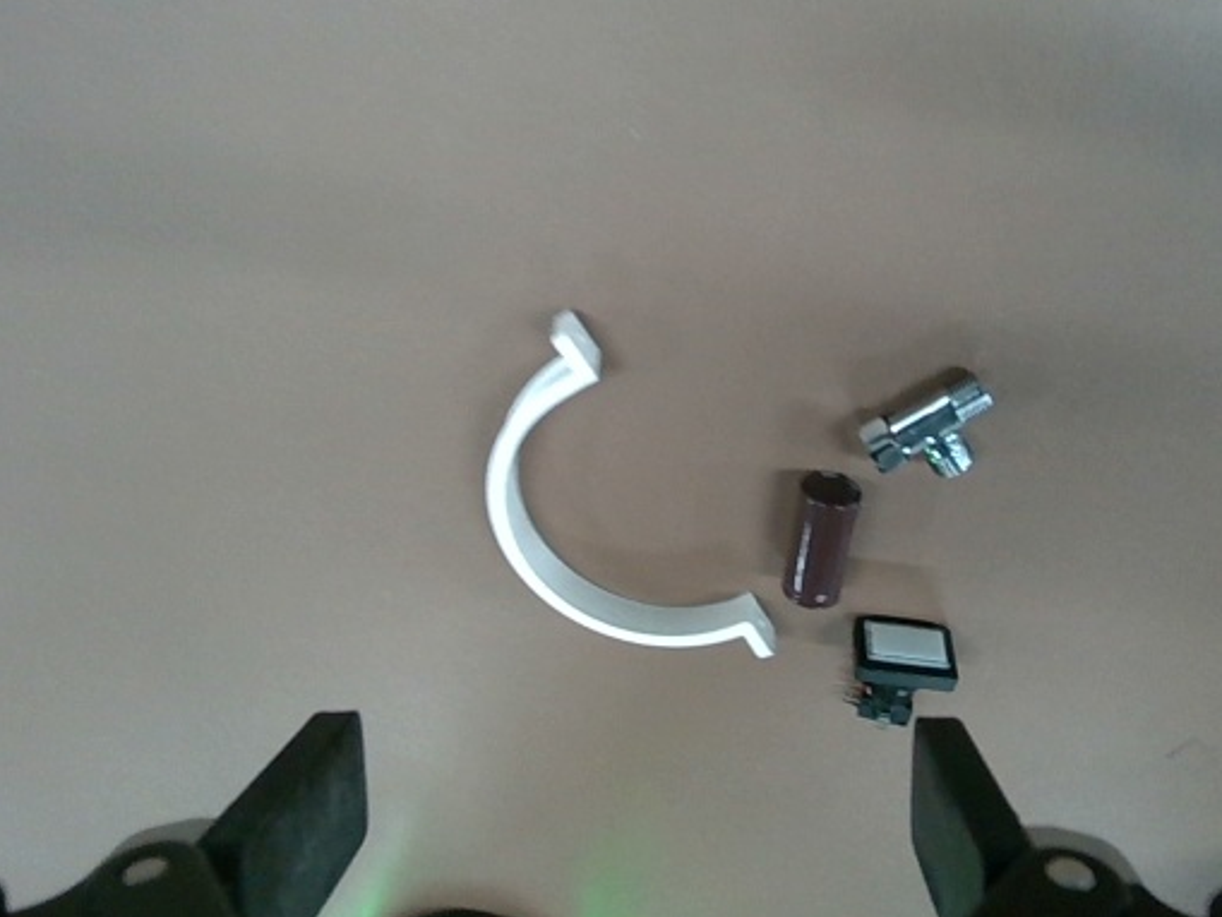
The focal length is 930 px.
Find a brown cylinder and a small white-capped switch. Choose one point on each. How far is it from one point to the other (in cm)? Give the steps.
Brown cylinder: pixel (827, 536), depth ≈ 43.4 cm
Small white-capped switch: pixel (903, 658), depth ≈ 46.1 cm
Difference in the image plane ≈ 7.7 cm
Depth difference = 46.1 - 43.4 = 2.7 cm
Straight-line distance = √(difference in the image plane² + depth difference²) = √(7.7² + 2.7²) = 8.2 cm
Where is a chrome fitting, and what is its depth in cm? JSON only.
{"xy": [930, 423], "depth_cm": 41.1}
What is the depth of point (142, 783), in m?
0.581
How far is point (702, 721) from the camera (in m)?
0.526
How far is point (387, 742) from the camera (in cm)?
54.9
